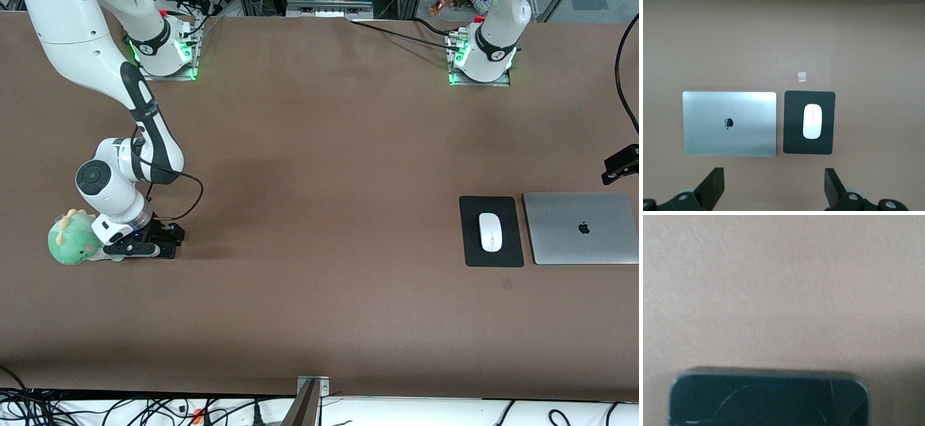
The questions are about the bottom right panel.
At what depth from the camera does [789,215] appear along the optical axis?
0.547 ft

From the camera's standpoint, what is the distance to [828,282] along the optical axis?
6.54 inches

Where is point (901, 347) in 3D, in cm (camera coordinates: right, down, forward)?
(4.6, 1.0, 16.5)

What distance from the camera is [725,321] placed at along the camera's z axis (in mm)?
166

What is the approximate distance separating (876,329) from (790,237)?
50mm

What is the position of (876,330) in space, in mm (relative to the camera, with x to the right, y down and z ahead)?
(36, 4, 166)

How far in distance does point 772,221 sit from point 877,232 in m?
0.041

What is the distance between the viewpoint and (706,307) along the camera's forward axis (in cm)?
16.7

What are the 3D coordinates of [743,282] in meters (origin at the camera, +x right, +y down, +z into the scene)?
(-0.016, -0.015, 0.166)

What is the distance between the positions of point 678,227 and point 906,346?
101 mm

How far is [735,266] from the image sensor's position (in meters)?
0.167

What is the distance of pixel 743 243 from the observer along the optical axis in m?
0.167

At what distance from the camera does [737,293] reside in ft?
0.546

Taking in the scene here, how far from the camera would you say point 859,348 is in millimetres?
166

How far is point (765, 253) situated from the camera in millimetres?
167

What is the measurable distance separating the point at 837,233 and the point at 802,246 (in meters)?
0.014
